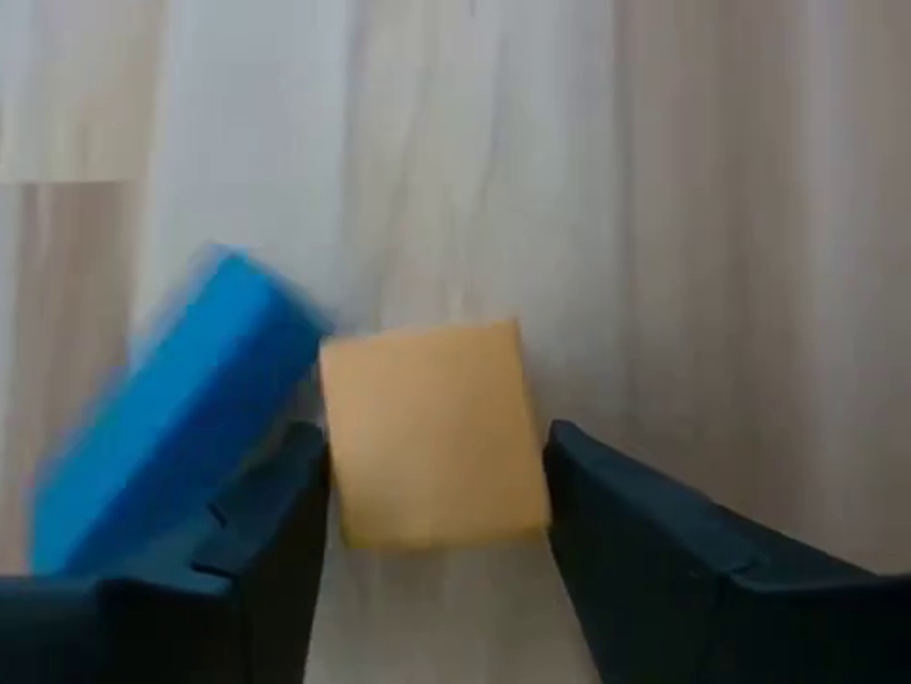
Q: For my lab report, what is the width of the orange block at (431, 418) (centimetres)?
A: 3.0cm
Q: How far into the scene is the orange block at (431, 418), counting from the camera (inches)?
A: 3.6in
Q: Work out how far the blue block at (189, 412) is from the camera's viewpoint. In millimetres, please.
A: 102mm
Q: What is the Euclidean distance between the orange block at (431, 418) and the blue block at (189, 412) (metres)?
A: 0.041m
